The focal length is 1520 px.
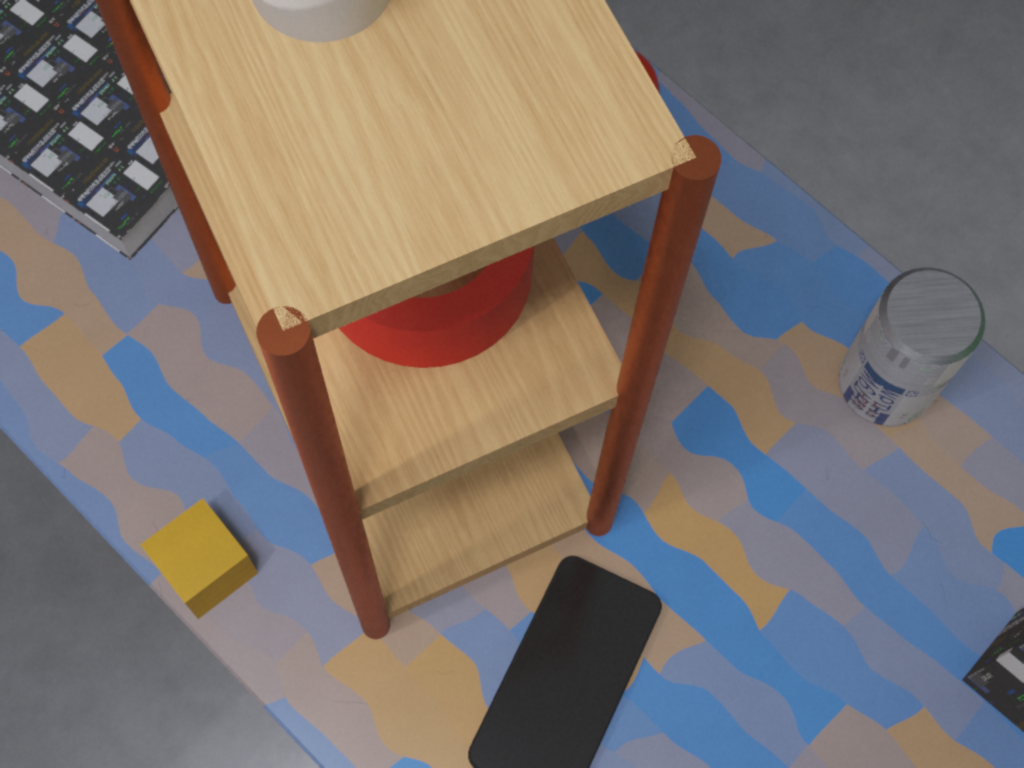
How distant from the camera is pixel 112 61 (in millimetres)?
1092

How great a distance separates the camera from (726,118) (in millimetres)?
2167

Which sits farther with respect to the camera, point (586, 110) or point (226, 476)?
point (226, 476)

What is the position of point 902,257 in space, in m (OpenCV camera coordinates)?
(0.538, -0.174, 2.094)

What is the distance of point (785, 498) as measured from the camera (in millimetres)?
1020

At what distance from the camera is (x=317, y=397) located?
0.569 m

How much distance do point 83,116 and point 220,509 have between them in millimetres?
301

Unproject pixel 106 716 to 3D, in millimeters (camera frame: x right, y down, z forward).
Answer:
(-495, 406, 1854)

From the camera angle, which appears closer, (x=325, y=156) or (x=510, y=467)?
(x=325, y=156)

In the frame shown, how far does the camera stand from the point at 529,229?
0.541 m

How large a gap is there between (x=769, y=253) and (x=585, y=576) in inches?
10.79

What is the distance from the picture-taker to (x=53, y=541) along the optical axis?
75.97 inches

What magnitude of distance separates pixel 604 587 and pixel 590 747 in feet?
0.337

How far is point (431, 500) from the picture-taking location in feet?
3.273

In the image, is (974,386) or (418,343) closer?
(418,343)

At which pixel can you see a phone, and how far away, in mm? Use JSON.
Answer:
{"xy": [567, 671], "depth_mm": 968}

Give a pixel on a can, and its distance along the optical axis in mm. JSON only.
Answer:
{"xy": [911, 346], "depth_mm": 929}

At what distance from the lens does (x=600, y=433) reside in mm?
1034

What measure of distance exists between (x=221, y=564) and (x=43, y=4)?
0.451 metres
